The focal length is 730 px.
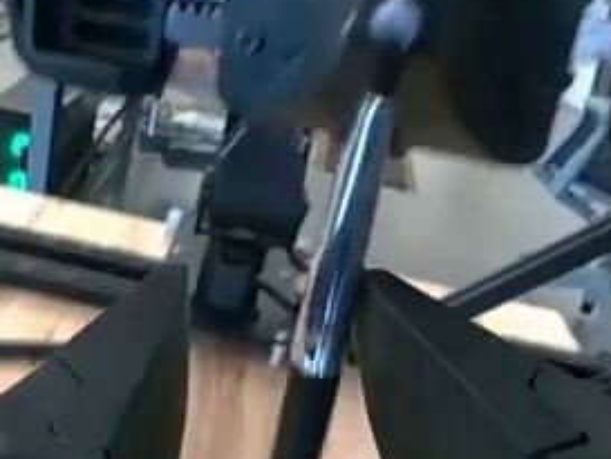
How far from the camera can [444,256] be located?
2.761m

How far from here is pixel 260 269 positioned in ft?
2.057

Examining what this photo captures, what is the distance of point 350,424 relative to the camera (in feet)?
1.900

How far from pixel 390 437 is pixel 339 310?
0.022 metres

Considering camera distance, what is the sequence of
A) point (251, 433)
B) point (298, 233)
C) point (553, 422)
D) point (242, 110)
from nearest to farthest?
point (553, 422)
point (242, 110)
point (251, 433)
point (298, 233)

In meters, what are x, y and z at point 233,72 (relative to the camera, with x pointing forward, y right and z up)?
(0.156, -0.016, 0.034)

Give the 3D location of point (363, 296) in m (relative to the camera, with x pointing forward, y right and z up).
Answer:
(0.107, 0.008, -0.010)

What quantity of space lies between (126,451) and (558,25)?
0.122m

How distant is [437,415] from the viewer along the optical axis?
3.20 inches

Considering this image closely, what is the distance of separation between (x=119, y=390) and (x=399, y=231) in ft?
9.308

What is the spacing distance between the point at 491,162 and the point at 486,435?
3.62 inches

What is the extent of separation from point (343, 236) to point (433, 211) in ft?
10.116

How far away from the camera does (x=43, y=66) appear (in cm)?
17.5

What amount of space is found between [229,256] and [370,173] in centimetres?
50.7

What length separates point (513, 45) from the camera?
0.482ft

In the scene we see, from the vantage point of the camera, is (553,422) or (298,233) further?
(298,233)

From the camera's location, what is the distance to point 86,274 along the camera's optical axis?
0.647m

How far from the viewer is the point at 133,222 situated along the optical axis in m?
0.763

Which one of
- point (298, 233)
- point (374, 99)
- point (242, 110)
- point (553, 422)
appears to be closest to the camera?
point (553, 422)

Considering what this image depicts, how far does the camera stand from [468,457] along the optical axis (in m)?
0.075

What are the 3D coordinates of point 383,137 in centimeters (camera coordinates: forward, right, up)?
(10.6, 1.1, 1.3)

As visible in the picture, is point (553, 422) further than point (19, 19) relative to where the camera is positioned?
No

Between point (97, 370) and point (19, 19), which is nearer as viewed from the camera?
point (97, 370)
